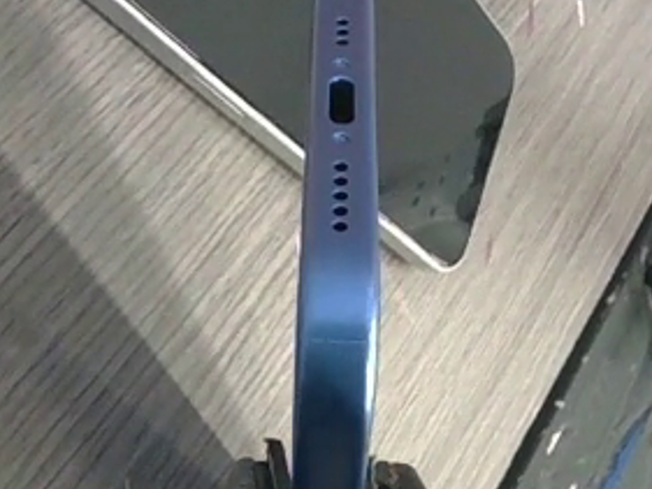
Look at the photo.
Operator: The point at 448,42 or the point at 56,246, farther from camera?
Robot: point at 448,42
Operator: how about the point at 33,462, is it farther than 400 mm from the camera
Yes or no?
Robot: No.
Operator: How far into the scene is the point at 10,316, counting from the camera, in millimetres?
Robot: 178
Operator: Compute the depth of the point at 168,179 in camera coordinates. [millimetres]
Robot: 205
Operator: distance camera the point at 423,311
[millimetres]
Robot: 281
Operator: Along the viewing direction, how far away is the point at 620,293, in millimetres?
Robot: 386
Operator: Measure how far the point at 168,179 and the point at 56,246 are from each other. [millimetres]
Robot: 30
